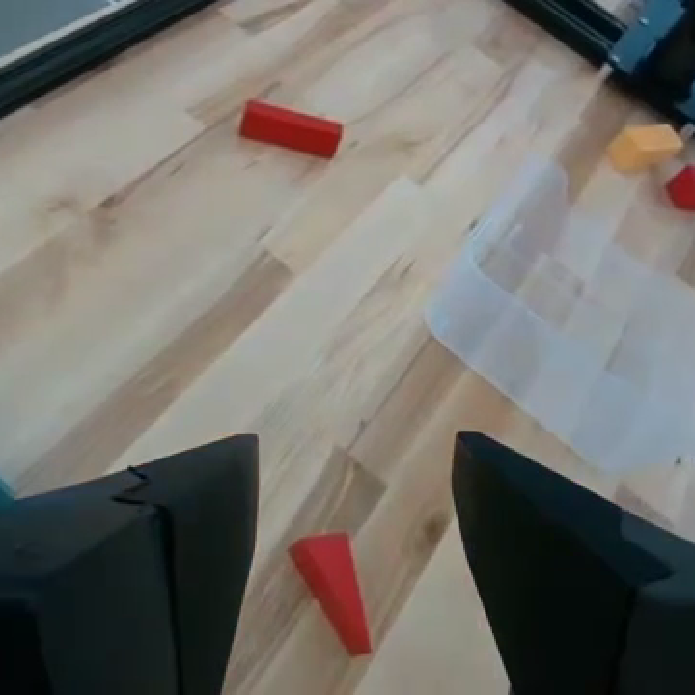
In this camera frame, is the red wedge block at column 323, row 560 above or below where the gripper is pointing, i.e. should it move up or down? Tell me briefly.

Down, toward the red wedge block at column 323, row 560.

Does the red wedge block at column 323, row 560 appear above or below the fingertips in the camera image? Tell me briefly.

The red wedge block at column 323, row 560 appears below the fingertips in the camera image.

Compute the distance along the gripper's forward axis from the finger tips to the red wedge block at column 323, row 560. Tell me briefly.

6.5 inches or so.

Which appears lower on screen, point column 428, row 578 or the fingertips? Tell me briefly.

In the picture, point column 428, row 578 appears lower than the fingertips.

